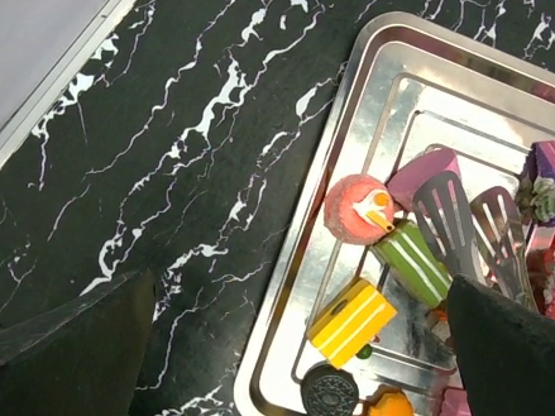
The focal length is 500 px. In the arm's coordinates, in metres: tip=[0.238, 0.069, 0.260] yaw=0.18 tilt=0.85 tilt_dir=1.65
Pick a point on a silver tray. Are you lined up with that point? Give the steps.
Silver tray: pixel (424, 86)
Where the gripper would land, going straight down: (268, 236)
Error right in the picture ≈ 0.124 m
Error up in the picture ≈ 0.121 m
Picture right, in the arm's axes = (cos(yaw), sin(yaw)) = (cos(0.18), sin(0.18)) = (0.984, 0.179)
Picture up, in the arm's axes = (-sin(yaw), cos(yaw)) = (-0.179, 0.984)
Move = error right · picture right + error up · picture up = 0.124 · (0.984, 0.179) + 0.121 · (-0.179, 0.984) = (0.100, 0.141) m
Goal = tip + move = (0.238, 0.069) + (0.100, 0.141) = (0.338, 0.210) m
Length of the move = √(0.100² + 0.141²) = 0.173 m
Lined up (within 0.02 m)? 0.173 ≥ 0.02, so no
